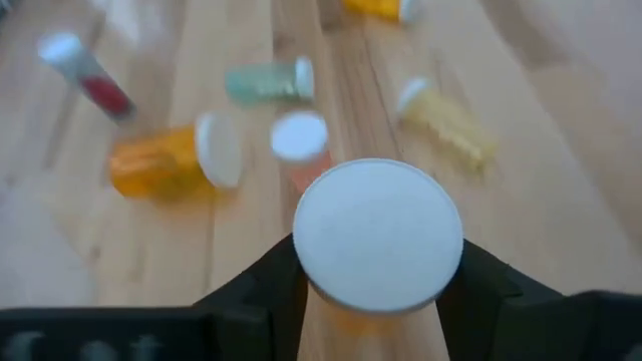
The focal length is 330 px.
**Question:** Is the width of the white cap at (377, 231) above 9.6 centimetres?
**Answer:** no

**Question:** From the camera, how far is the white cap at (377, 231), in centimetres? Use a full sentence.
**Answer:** Seen from the camera, the white cap at (377, 231) lies at a depth of 8.1 centimetres.

